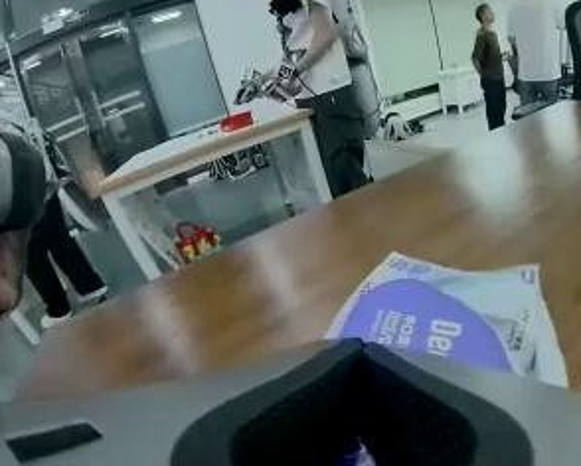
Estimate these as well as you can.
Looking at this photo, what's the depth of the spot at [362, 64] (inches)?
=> 50.2 inches
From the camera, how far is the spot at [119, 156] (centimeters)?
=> 399.9 centimeters
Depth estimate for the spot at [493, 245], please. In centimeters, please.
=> 19.1 centimeters
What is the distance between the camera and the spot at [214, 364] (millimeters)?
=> 207 millimeters
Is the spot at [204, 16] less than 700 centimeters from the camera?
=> yes
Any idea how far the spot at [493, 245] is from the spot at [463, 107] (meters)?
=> 5.475 meters
